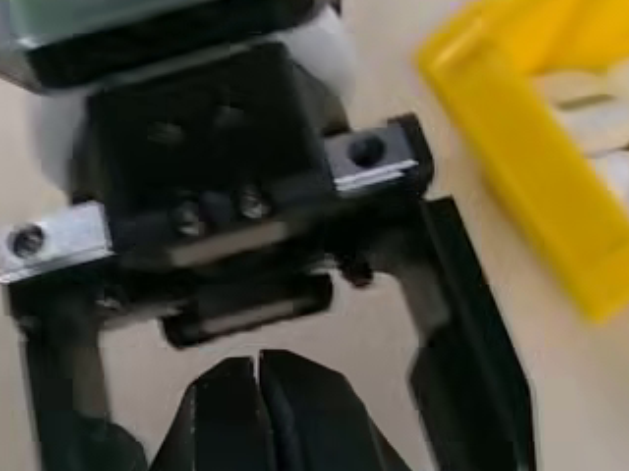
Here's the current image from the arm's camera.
Which one's further back, the spot at pixel (325, 399) or the spot at pixel (553, 30)?
Answer: The spot at pixel (553, 30)
Where along the depth axis is the spot at pixel (238, 442), counting from the camera?
Answer: 7.0 cm
How much is the distance from the spot at pixel (238, 442) to the spot at pixel (242, 75)?
Answer: 6.9 cm
Estimate the depth separation of the spot at pixel (132, 40) relative to the spot at pixel (356, 438).
Answer: 2.7 cm
Looking at this photo, what's the depth of the spot at pixel (457, 32)?
Answer: 31.1 cm
